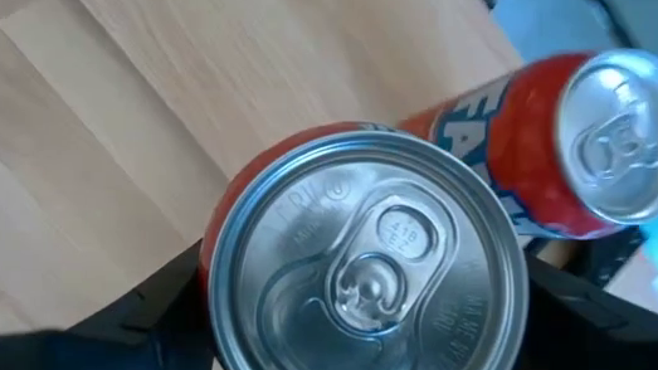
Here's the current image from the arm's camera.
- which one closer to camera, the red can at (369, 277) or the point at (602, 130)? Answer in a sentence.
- When the red can at (369, 277) and the point at (602, 130) are compared by distance to the camera, the closer is the red can at (369, 277).
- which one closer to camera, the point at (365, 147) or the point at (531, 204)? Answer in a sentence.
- When the point at (365, 147) and the point at (531, 204) are compared by distance to the camera, the closer is the point at (365, 147).
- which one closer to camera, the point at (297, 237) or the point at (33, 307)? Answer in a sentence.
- When the point at (297, 237) and the point at (33, 307) are compared by distance to the camera, the closer is the point at (297, 237).
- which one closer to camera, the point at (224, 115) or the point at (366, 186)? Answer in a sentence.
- When the point at (224, 115) and the point at (366, 186) are compared by distance to the camera, the closer is the point at (366, 186).
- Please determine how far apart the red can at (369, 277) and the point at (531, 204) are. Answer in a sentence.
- The distance separating the red can at (369, 277) and the point at (531, 204) is roughly 91 mm.
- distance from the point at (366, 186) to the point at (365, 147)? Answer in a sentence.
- Between the point at (366, 186) and the point at (365, 147), the distance is 7 mm.
